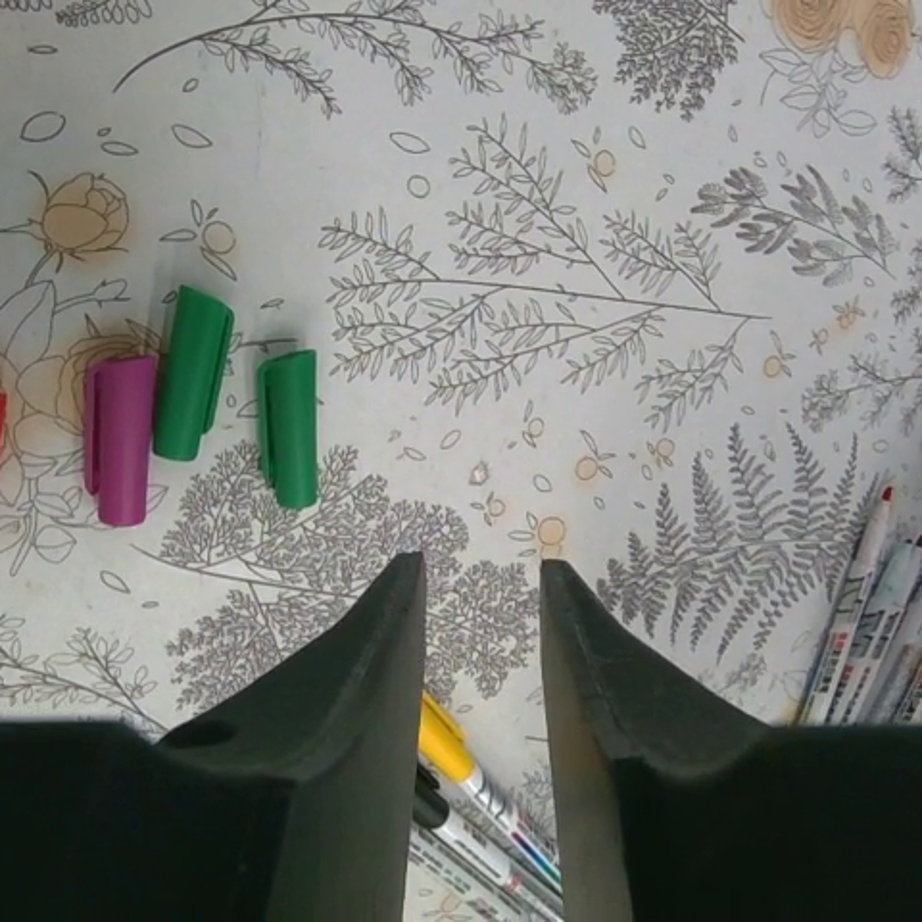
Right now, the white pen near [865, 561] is 0.27 m from the gripper tips.
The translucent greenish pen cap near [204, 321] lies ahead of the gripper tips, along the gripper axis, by 0.07 m.
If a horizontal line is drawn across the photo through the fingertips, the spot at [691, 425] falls above it.
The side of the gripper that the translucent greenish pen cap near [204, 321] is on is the left.
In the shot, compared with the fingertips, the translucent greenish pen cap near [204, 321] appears higher.
